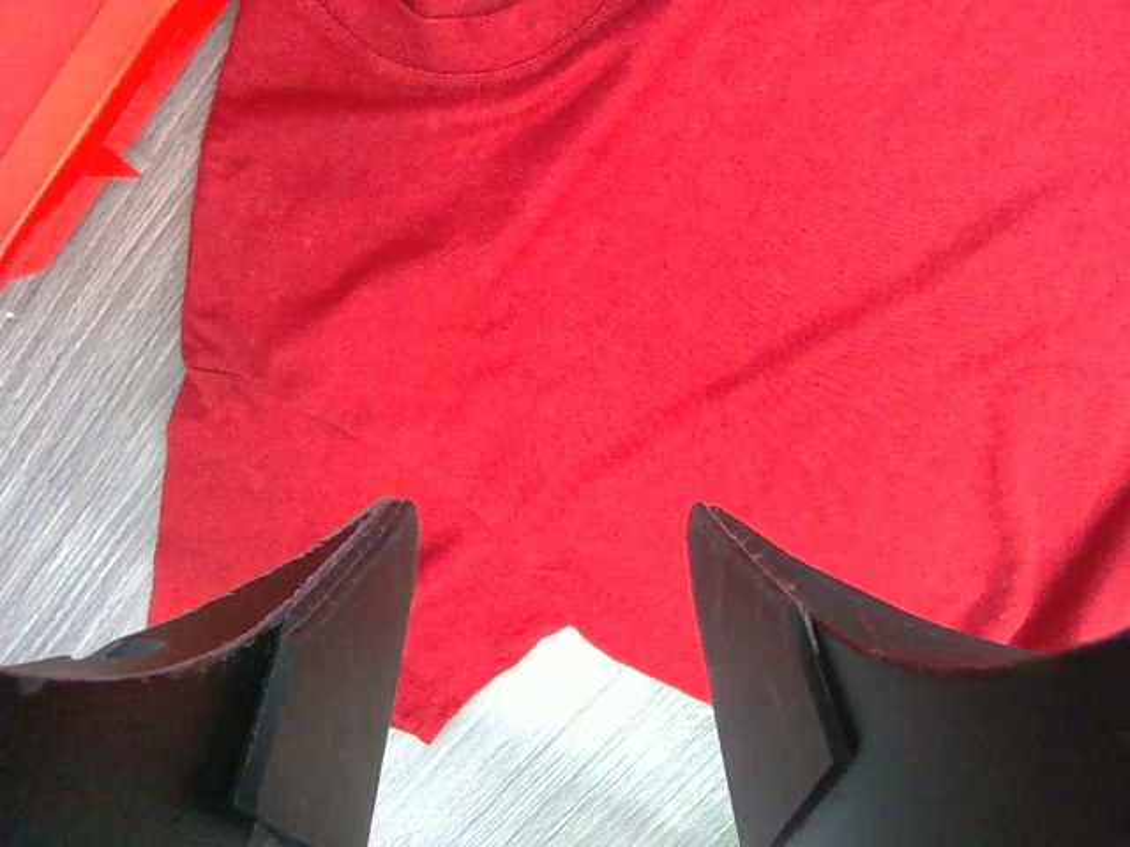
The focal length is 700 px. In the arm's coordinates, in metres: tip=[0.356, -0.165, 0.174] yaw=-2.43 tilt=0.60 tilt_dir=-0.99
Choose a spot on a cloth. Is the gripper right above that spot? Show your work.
Cloth: pixel (555, 272)
Spot straight below the gripper: (524, 369)
Gap right in the picture ≈ 0.013 m
Gap up in the picture ≈ 0.041 m
Picture right, in the arm's axes = (cos(yaw), sin(yaw)) = (cos(-2.43), sin(-2.43)) = (-0.757, -0.653)
Picture up, in the arm's axes = (-sin(yaw), cos(yaw)) = (0.653, -0.757)
Move = gap right · picture right + gap up · picture up = 0.013 · (-0.757, -0.653) + 0.041 · (0.653, -0.757) = (0.017, -0.040) m
Target = tip + move = (0.356, -0.165) + (0.017, -0.040) = (0.373, -0.205) m
Length of the move = √(0.017² + (-0.040)²) = 0.043 m
Lined up (within 0.02 m)? 0.043 ≥ 0.02, so no
